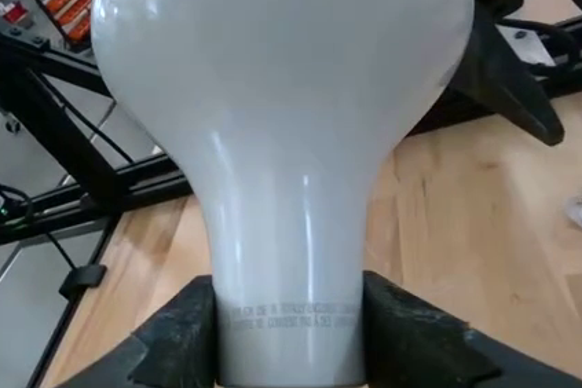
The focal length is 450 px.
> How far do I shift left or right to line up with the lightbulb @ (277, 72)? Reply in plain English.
Something like 4 mm to the left.
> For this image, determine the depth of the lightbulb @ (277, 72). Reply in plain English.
Maybe 83 mm.
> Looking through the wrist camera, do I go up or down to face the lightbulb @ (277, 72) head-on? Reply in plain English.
It has to go up to point at the lightbulb @ (277, 72).
